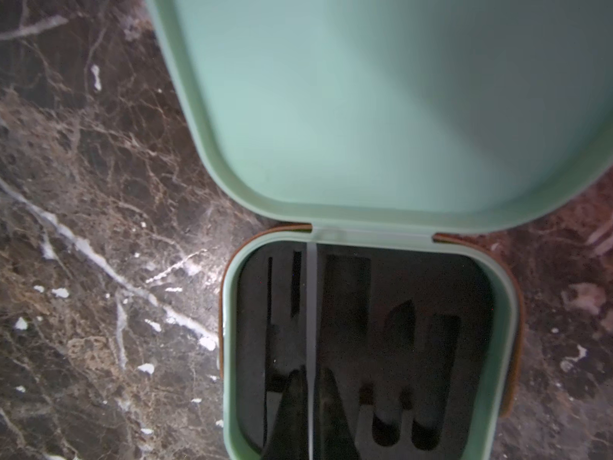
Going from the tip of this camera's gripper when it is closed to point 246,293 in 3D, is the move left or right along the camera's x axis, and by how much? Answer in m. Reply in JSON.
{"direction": "left", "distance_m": 0.026}

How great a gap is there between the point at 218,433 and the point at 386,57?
0.170 metres

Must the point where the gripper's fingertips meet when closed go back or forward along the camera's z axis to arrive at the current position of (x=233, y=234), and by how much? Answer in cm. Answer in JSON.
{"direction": "forward", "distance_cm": 1.9}

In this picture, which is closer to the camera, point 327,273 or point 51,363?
point 327,273

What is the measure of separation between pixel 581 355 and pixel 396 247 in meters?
0.094

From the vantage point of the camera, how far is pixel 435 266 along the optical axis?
0.324 ft

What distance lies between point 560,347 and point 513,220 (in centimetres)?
5.9

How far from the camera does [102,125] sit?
0.111m

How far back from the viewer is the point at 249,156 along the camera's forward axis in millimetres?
105

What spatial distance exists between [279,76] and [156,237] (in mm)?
83

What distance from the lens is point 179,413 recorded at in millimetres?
129

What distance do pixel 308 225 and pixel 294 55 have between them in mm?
55

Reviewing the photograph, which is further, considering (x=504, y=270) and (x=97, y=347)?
(x=97, y=347)

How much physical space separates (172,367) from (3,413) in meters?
0.105

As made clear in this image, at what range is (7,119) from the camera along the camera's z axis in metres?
0.114

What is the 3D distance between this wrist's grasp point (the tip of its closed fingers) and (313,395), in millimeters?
10

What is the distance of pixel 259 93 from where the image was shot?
0.322 ft

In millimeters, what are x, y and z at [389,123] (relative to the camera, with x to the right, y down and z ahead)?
(29, -35, 91)

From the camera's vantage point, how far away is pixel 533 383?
0.366ft

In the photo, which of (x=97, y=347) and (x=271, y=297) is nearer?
(x=271, y=297)

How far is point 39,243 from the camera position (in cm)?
12.2

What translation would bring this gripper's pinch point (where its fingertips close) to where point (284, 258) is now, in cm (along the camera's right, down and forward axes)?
(-0.9, -4.2, 0.9)

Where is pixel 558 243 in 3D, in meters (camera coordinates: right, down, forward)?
(0.100, 0.005, 0.103)

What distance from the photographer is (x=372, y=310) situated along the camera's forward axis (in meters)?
0.103

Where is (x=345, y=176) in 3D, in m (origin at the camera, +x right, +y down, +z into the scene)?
(0.015, -0.019, 0.099)
